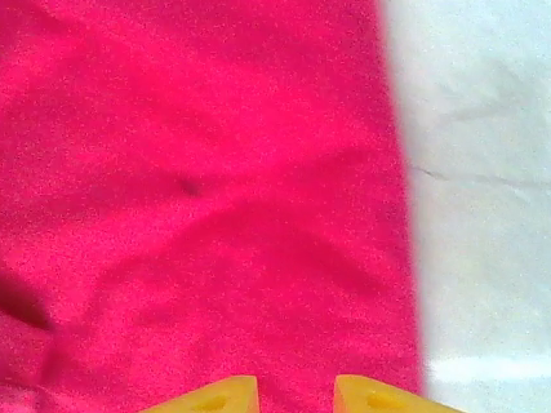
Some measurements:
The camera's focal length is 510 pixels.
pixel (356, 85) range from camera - 15 centimetres
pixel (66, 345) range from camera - 19 centimetres
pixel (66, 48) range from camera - 18 centimetres
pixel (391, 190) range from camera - 15 centimetres
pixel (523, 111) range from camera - 14 centimetres
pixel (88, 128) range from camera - 18 centimetres
